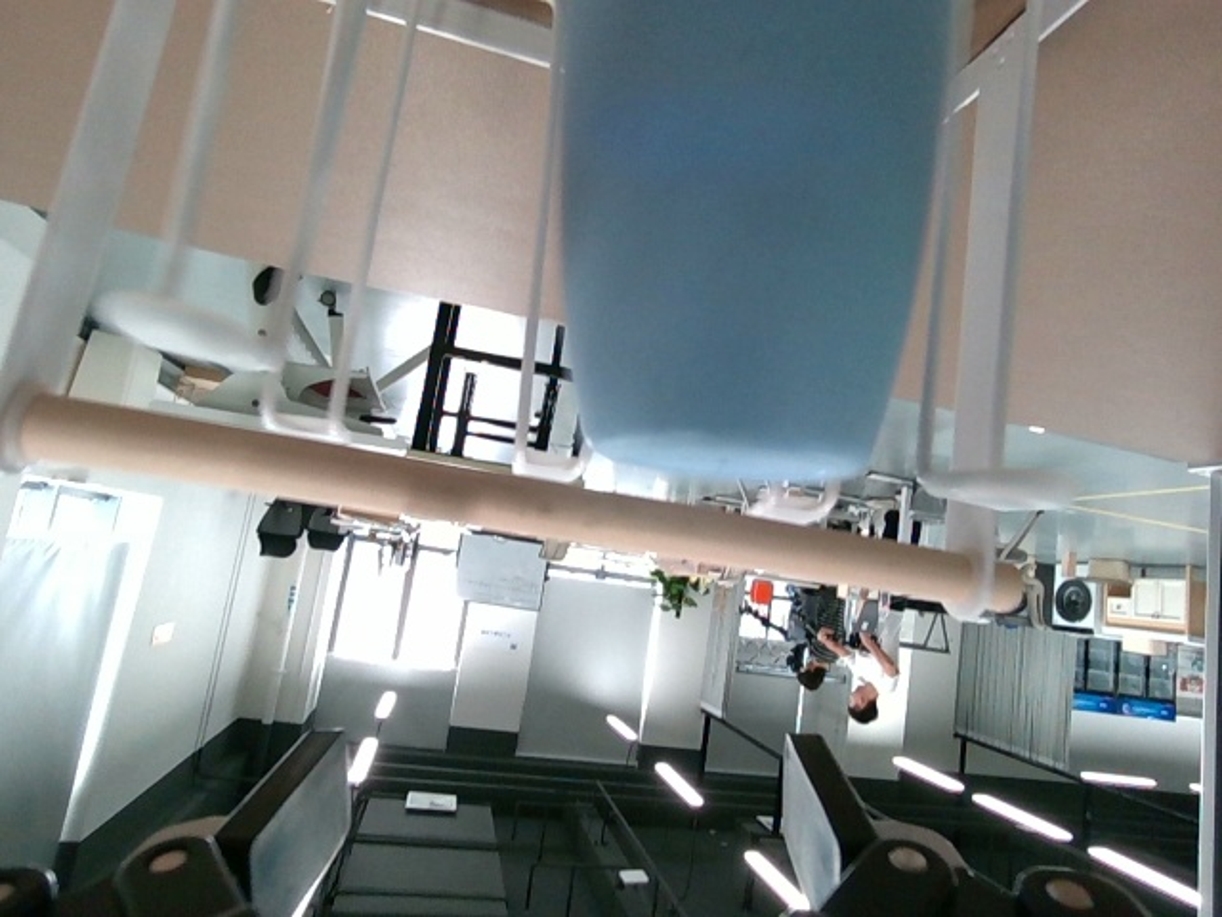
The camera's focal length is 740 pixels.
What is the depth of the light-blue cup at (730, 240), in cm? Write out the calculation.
True span ≈ 6.9 cm
Opposite edges: (562, 240), (923, 240)
Span in the image = 923 − 562 = 361 px
Distance from the camera = focal length × true span / span in the image = 740 × 6.9 / 361 = 14.1 cm
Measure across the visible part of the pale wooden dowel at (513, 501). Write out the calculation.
True span ≈ 21.3 cm
Opposite edges: (21, 425), (971, 572)
Span in the image = √((971 − 21)² + (572 − 425)²) = 961 px
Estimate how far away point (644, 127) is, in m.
0.134
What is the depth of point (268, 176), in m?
0.384
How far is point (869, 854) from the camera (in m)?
0.106
